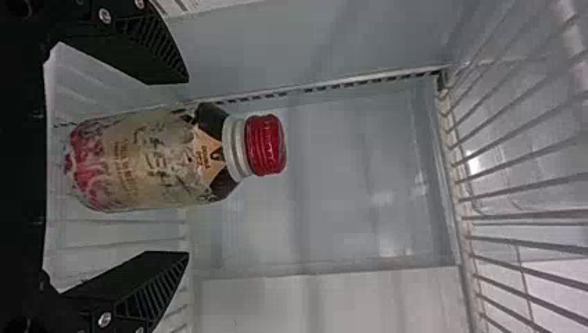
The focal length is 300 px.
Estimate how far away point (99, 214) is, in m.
0.214
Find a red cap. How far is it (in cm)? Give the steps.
Position in the image: (264, 131)
Edge pixels: (262, 117), (268, 173)
Size in pixels = √((268 − 262)² + (173 − 117)²) = 56 px
True size ≈ 3.4 cm
Depth = focal length × true size / size in pixels = 300 × 3.4 / 56 = 18.2 cm
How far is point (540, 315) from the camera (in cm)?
18.1
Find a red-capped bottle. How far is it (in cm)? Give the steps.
Position in the image: (158, 158)
Edge pixels: (66, 172), (284, 142)
Size in pixels = √((284 − 66)² + (172 − 142)²) = 220 px
True size ≈ 13.1 cm
Depth = focal length × true size / size in pixels = 300 × 13.1 / 220 = 17.9 cm
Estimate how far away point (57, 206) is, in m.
0.178
